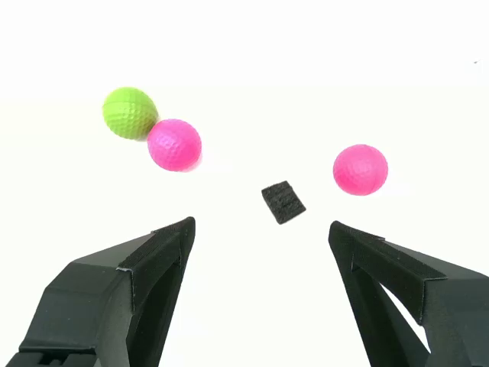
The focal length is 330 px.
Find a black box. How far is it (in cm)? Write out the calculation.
Position in the image: (284, 202)
Edge pixels: (273, 185), (293, 217)
Apparent size = sqrt((293 - 273)^2 + (217 - 185)^2) = 38 px
Physical size ≈ 3.0 cm
Distance = focal length * physical size / apparent size = 330 * 3.0 / 38 = 26.1 cm
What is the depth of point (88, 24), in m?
0.281
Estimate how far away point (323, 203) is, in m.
0.278
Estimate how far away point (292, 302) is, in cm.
27.1
